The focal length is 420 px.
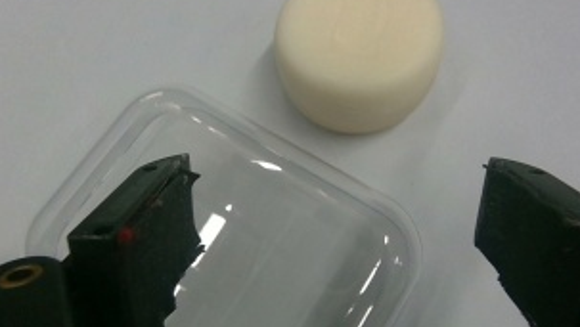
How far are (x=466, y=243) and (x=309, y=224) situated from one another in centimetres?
6.0

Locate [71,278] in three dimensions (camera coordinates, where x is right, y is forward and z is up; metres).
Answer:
(-0.036, 0.068, -0.019)

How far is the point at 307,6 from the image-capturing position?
0.16m

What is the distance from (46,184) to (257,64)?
0.11m

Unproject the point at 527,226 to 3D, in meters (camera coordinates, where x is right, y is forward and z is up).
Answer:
(0.046, 0.080, -0.012)

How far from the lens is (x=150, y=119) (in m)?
0.19

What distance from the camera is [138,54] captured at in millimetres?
210

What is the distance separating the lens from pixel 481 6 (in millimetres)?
193

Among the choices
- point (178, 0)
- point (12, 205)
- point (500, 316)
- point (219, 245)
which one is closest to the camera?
point (500, 316)

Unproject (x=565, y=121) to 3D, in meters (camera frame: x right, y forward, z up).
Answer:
(0.113, 0.167, 0.017)

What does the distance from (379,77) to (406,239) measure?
0.06 meters

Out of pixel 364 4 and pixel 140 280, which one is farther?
pixel 364 4

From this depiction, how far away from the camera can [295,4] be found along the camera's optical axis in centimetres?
16.1

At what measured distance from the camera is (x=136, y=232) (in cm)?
7.1

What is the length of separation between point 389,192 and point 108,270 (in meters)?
0.12

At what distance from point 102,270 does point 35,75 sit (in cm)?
18.7

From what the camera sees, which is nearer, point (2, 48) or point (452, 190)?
point (452, 190)

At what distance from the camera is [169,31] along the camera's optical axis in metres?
0.21

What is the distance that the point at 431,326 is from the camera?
14.5cm

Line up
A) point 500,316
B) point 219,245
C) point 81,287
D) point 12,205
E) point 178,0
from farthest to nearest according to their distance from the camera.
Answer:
point 178,0 > point 12,205 > point 219,245 > point 500,316 > point 81,287

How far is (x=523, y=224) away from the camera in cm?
8.1

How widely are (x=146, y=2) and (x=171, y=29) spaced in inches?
0.98

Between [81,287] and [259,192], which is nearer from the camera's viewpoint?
[81,287]
